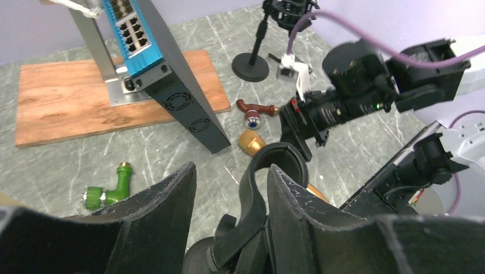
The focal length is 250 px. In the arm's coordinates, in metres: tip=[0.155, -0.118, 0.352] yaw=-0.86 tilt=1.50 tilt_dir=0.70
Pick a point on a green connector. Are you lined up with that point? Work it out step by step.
Green connector: at (98, 198)
Spot straight below the gripper: (200, 258)
Offset right in the picture ≈ -0.183 m
Offset up in the picture ≈ 0.081 m
Picture right, in the arm's axes = (cos(yaw), sin(yaw)) = (cos(-0.86), sin(-0.86)) = (0.652, -0.758)
Picture up, in the arm's axes = (-sin(yaw), cos(yaw)) = (0.758, 0.652)
Move = offset right × picture right + offset up × picture up = -0.183 × (0.652, -0.758) + 0.081 × (0.758, 0.652) = (-0.058, 0.192) m
Target = tip + move = (0.155, -0.118) + (-0.058, 0.192) = (0.097, 0.074) m
Length of the move = √((-0.058)² + 0.192²) = 0.201 m
Lined up (within 0.02 m)? 0.201 ≥ 0.02, so no
